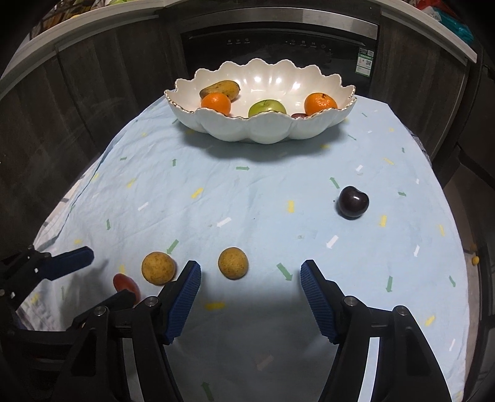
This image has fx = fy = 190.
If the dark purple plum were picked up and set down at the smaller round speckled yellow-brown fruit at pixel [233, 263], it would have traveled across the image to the left.
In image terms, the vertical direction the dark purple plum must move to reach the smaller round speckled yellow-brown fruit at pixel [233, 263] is down.
